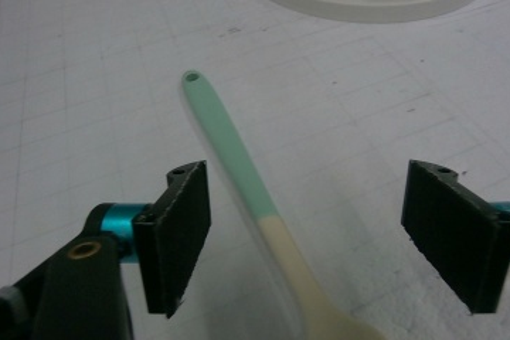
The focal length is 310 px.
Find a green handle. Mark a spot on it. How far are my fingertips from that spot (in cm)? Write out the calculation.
Where the fingertips would meet: at (298, 187), depth ≈ 11.2 cm
Green handle: at (208, 109), depth ≈ 16.8 cm
Forward = object depth − fingertip depth = 16.8 − 11.2 = 5.6 cm
Right of the fingertips ≈ -4.5 cm
Down from the fingertips ≈ -3.9 cm
Distance = √(forward² + right² + down²) = √(5.6² + (-4.5)² + (-3.9)²) = 8.2 cm
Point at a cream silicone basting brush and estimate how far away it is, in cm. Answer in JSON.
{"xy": [330, 325], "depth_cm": 10.8}
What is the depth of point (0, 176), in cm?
15.3
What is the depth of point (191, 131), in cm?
16.2
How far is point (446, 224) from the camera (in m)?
0.078
